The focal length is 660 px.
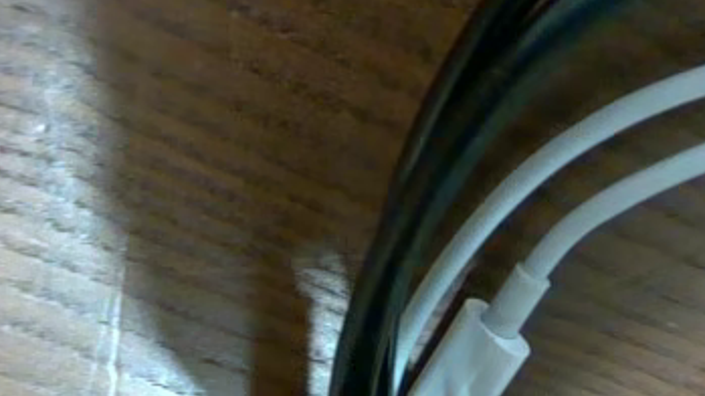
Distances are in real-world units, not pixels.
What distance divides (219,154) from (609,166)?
1.73 inches

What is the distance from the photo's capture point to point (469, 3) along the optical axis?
67mm

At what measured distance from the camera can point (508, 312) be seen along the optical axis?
0.265 ft

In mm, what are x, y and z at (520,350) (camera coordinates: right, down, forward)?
(21, 20, 82)

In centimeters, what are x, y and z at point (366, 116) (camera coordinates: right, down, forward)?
(0.2, -0.9, 7.2)

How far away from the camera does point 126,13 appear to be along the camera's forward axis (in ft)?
0.219

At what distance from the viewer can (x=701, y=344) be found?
8.6 centimetres

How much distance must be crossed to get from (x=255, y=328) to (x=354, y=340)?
0.042ft

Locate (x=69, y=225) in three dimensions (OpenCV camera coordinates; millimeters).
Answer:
(-33, 3, 77)

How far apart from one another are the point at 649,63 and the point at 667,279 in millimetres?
28

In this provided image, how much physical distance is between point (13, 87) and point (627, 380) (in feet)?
0.275

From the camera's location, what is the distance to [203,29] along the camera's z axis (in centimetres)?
6.8

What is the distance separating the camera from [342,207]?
7.6cm

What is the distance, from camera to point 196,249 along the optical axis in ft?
0.257

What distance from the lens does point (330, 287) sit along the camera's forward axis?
8.1 centimetres

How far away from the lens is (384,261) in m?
0.077
